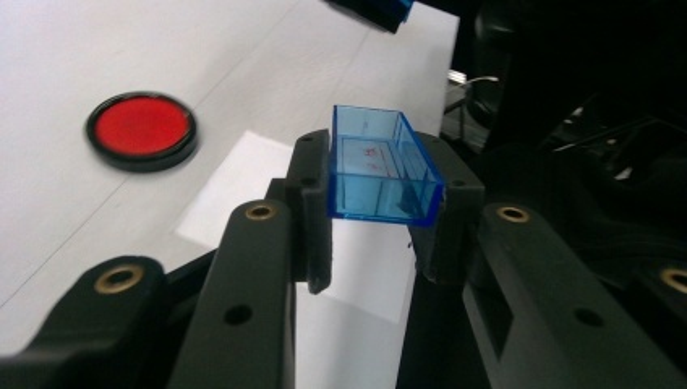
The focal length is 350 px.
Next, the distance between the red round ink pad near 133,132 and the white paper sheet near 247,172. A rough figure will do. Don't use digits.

seventy-nine millimetres

